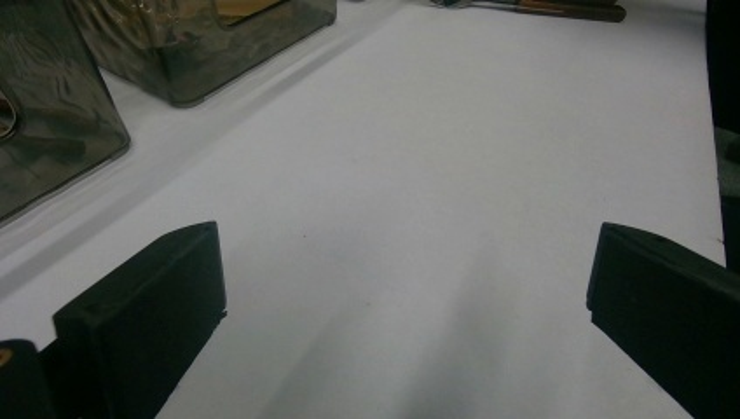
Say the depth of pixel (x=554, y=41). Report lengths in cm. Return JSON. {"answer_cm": 29.9}
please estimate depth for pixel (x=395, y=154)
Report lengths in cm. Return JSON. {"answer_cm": 19.4}
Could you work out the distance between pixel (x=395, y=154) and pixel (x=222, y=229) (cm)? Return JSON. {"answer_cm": 9.1}
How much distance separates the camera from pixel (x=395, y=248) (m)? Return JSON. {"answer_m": 0.157}
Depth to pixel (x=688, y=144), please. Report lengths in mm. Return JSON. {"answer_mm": 224}
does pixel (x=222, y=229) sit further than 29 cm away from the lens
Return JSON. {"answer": false}
